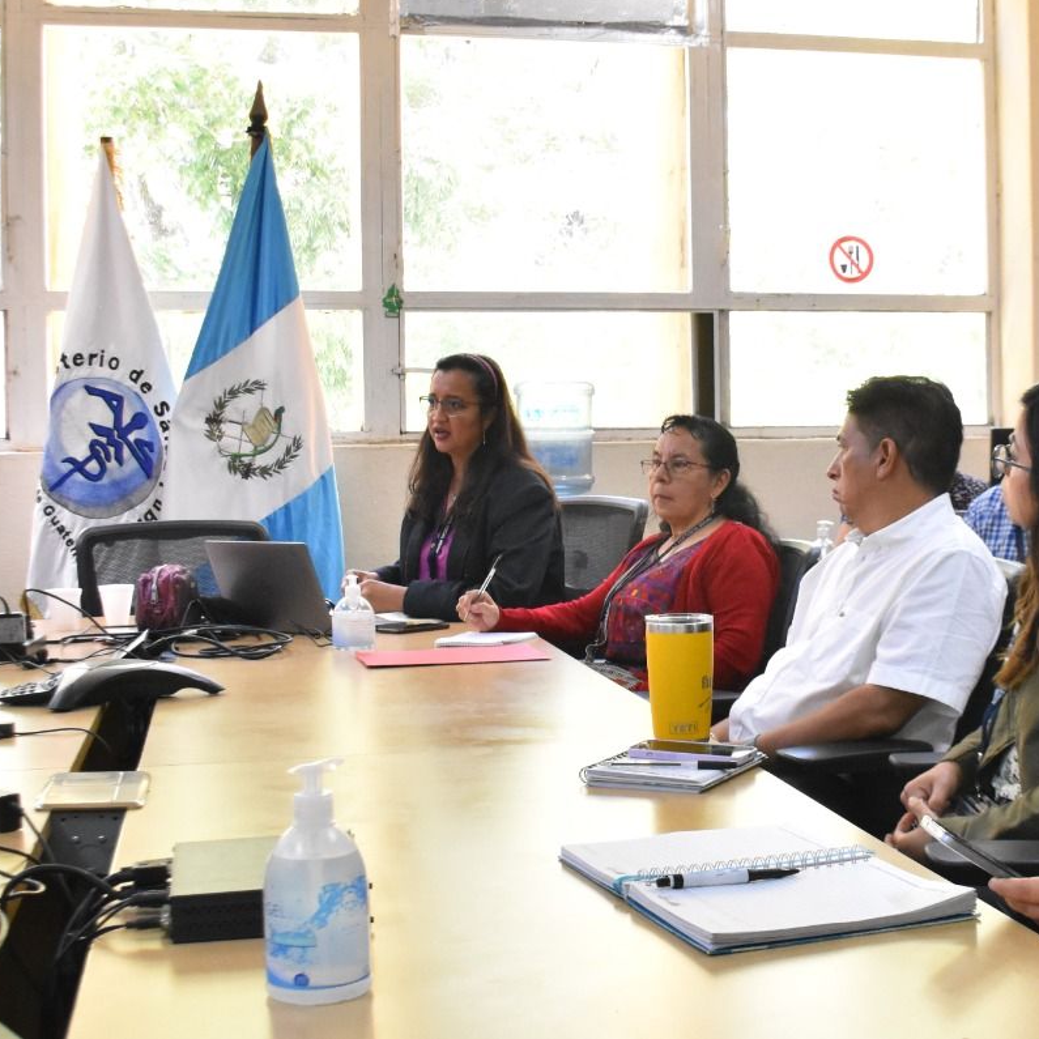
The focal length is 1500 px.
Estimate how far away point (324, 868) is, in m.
1.036
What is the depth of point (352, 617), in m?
2.877
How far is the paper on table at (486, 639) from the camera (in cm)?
292.6
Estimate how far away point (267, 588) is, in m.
3.094
